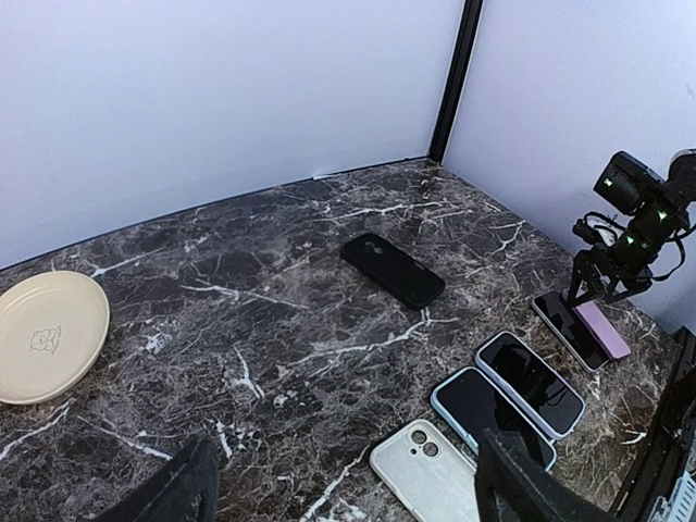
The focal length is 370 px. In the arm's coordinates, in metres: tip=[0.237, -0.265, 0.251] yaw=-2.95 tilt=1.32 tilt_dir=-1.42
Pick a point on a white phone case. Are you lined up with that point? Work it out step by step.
White phone case: at (433, 486)
Where the gripper would land if lowered vertically: below the image
Gap right in the image ~ 0.118 m
Gap up in the image ~ 0.063 m
Image right, in the arm's axes = (cos(yaw), sin(yaw)) = (cos(-2.95), sin(-2.95)) = (-0.982, -0.190)
Image up, in the arm's axes = (-sin(yaw), cos(yaw)) = (0.190, -0.982)
Move = gap right * image right + gap up * image up = 0.118 * (-0.982, -0.190) + 0.063 * (0.190, -0.982) = (-0.104, -0.084) m
Target = tip + move = (0.237, -0.265) + (-0.104, -0.084) = (0.133, -0.349) m
Length of the move = sqrt((-0.104)**2 + (-0.084)**2) = 0.134 m
Lined up (within 0.02 m)? 0.134 >= 0.02, so no
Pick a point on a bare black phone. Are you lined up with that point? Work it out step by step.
Bare black phone: at (387, 265)
Where the gripper would land if lowered vertically: below the image
Gap right in the image ~ 0.098 m
Gap up in the image ~ 0.369 m
Image right, in the arm's axes = (cos(yaw), sin(yaw)) = (cos(-2.95), sin(-2.95)) = (-0.982, -0.190)
Image up, in the arm's axes = (-sin(yaw), cos(yaw)) = (0.190, -0.982)
Move = gap right * image right + gap up * image up = 0.098 * (-0.982, -0.190) + 0.369 * (0.190, -0.982) = (-0.026, -0.381) m
Target = tip + move = (0.237, -0.265) + (-0.026, -0.381) = (0.211, -0.646) m
Length of the move = sqrt((-0.026)**2 + (-0.381)**2) = 0.382 m
Lined up (within 0.02 m)? 0.382 >= 0.02, so no
